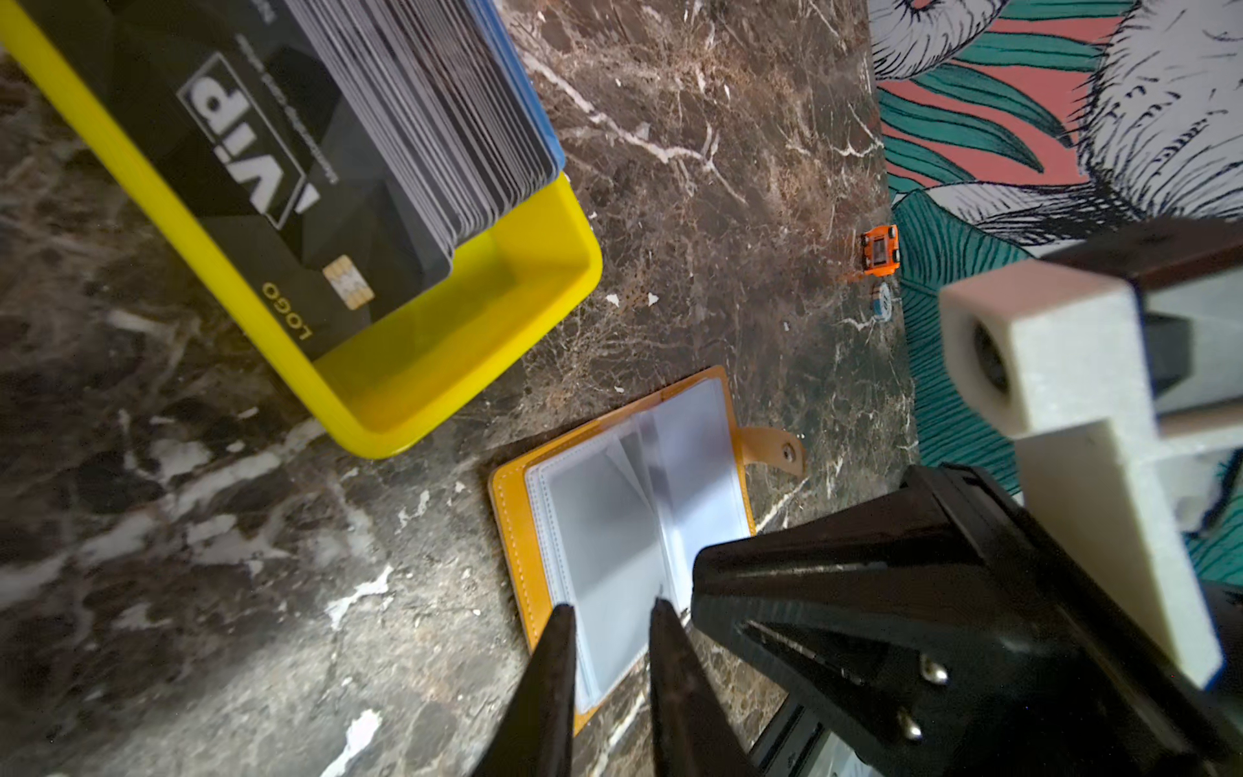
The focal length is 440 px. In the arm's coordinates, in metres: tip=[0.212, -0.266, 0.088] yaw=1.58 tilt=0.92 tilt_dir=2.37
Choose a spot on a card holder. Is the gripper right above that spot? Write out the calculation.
Card holder: pixel (610, 506)
Where the gripper would land: (451, 557)
Offset right in the image: about 0.063 m
Offset up in the image: about 0.011 m
Image right, in the arm's axes = (cos(yaw), sin(yaw)) = (cos(1.58), sin(1.58)) = (-0.009, 1.000)
Image up, in the arm's axes = (-sin(yaw), cos(yaw)) = (-1.000, -0.009)
Move = offset right * image right + offset up * image up = 0.063 * (-0.009, 1.000) + 0.011 * (-1.000, -0.009) = (-0.012, 0.063) m
New position = tip + move = (0.212, -0.266) + (-0.012, 0.063) = (0.200, -0.203) m
Length of the move = sqrt((-0.012)^2 + 0.063^2) = 0.064 m
Lined up (within 0.02 m)? 0.064 >= 0.02, so no
